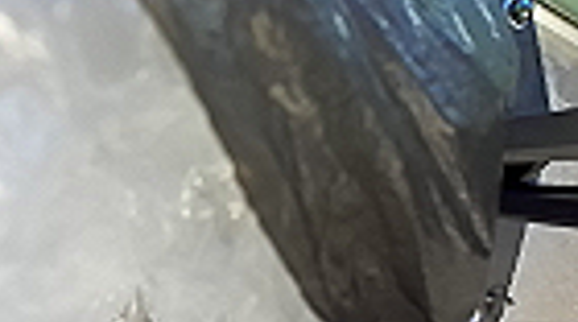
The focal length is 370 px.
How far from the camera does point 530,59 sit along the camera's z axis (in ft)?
1.919

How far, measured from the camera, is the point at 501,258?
0.547 m

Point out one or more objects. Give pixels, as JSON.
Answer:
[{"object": "trash bag", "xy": [340, 167]}]

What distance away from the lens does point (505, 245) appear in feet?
1.809

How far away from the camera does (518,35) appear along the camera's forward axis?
56.1 cm

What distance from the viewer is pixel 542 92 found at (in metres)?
0.601

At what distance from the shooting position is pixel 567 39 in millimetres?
1036

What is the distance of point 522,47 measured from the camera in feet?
1.852
